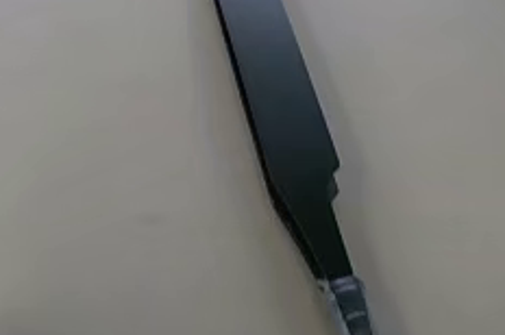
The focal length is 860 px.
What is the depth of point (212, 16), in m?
0.130
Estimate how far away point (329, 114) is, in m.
0.122
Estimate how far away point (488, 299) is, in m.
0.107
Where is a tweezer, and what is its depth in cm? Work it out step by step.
Position in the image: (290, 133)
Opposite edges: (264, 179), (336, 155)
Span in the image = √((336 - 264)² + (179 - 155)²) = 76 px
Real span ≈ 1.0 cm
Depth = focal length × real span / span in the image = 860 × 1.0 / 76 = 11.3 cm
